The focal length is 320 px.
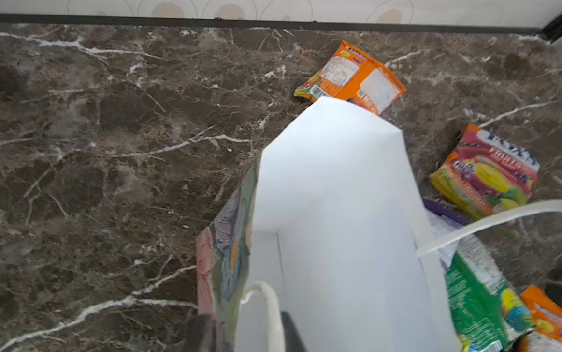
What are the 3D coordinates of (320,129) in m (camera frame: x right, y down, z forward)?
(0.024, -0.028, 0.209)

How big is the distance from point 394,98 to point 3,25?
63.5cm

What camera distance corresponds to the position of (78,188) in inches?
15.44

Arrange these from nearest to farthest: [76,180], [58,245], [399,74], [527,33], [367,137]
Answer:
1. [367,137]
2. [58,245]
3. [76,180]
4. [399,74]
5. [527,33]

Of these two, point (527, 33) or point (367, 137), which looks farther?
point (527, 33)

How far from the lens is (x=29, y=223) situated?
1.193ft

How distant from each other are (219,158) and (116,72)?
20.4 cm

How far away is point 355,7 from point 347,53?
0.14 m

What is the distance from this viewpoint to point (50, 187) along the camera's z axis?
38.2 cm

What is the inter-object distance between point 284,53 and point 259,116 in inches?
5.19

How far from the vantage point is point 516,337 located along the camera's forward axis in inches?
18.32

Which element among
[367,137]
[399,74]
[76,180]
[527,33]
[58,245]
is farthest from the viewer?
[527,33]

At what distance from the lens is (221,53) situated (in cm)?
52.2

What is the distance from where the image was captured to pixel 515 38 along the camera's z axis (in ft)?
2.45

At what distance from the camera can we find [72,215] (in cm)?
38.1

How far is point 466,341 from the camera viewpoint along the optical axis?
0.44 metres

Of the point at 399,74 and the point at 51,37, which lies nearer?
the point at 51,37

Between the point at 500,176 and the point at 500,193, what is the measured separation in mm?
26

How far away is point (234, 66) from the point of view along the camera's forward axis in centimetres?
52.1

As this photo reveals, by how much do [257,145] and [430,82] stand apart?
365mm

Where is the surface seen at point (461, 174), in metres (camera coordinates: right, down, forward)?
(0.270, -0.005, 0.534)

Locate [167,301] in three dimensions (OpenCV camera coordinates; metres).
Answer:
(-0.136, 0.138, 0.384)
